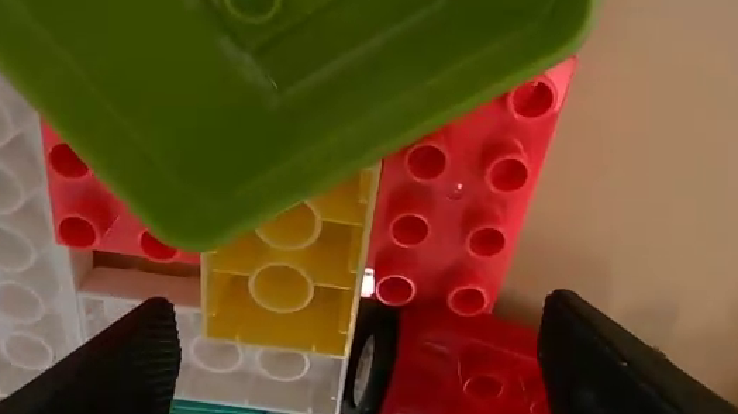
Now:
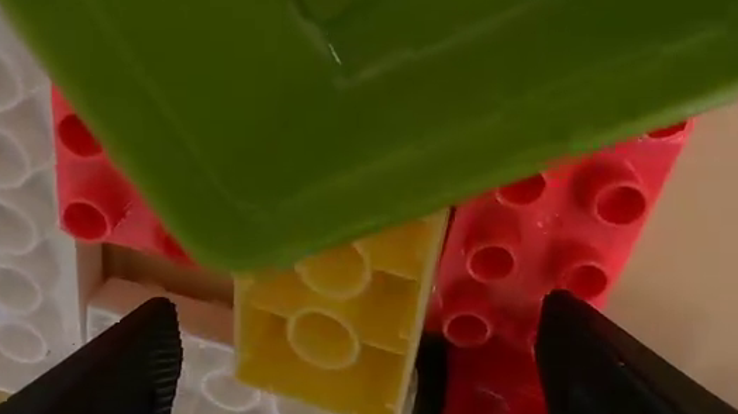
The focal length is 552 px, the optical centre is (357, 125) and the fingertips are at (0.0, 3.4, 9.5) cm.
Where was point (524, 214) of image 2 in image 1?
[432, 188]
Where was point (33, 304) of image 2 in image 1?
[36, 314]
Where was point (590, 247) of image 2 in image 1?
[488, 212]
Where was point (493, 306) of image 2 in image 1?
[415, 268]
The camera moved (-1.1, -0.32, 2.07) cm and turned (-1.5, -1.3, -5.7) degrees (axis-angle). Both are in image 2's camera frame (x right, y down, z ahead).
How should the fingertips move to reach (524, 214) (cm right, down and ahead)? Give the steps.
Match in image 1: (432, 188)
Lens distortion: small
Without the rotation = (432, 188) rotated by (1.5, 1.3, 5.7) degrees = (439, 181)
Parallax in x = 439 - 524 = -85 px
Pixels from centre = 439 - 357 = 82 px
Depth = (focal length * move right - pixels from centre * move ahead) / parallax = (552 * (-1.1) - 82 * 2.07) / (-85) = (-607.2 - 169.74) / (-85) = -776.94 / (-85) = 9.1 cm
Right of the camera = (x - centre x) * depth / focal length = (524 - 357) * 9.1 / 552 = 2.8 cm
Down from the camera = (y - centre y) * depth / focal length = (214 - 125) * 9.1 / 552 = 1.5 cm
From the fingertips = (right, down, depth) - fingertips = (2.8, 1.5, 9.1) - (0.0, 3.4, 9.5) = (2.8, -1.9, -0.4) cm
Between the fingers? no
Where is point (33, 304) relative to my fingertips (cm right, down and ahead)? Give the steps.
Match in image 1: (36, 314)
Lens distortion: small
Without the rotation = (36, 314) rotated by (1.5, 1.3, 5.7) degrees = (39, 264)
Parallax in y = 264 - 304 = -40 px
Pixels from centre = 264 - 125 = 139 px
Depth = (focal length * move down - pixels from centre * move ahead) / parallax = (552 * (-0.32) - 139 * 2.07) / (-40) = (-176.64 - 287.73) / (-40) = -464.37 / (-40) = 11.6 cm
Right of the camera = (x - centre x) * depth / focal length = (33 - 357) * 11.6 / 552 = -6.8 cm
Down from the camera = (y - centre y) * depth / focal length = (304 - 125) * 11.6 / 552 = 3.8 cm
From the fingertips = (right, down, depth) - fingertips = (-6.8, 3.8, 11.6) - (0.0, 3.4, 9.5) = (-6.8, 0.4, 2.1) cm
Between the fingers? no
